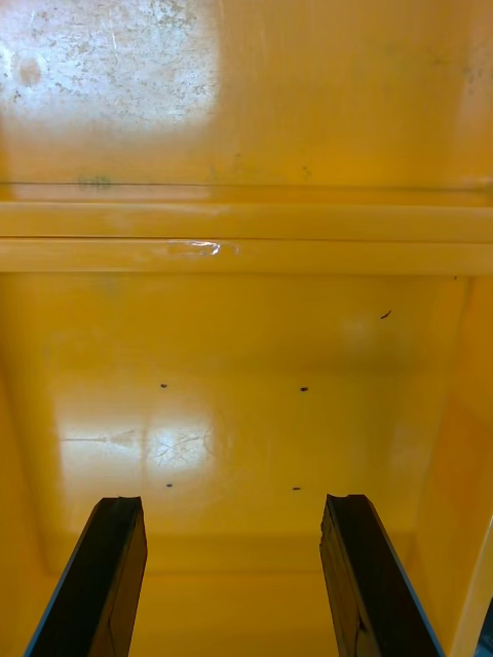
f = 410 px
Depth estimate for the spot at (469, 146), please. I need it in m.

0.22 m

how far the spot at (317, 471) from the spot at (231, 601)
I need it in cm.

13 cm

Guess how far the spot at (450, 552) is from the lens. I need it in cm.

28 cm

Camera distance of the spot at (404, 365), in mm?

269 mm

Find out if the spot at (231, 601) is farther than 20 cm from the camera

Yes

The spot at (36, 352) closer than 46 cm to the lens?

Yes

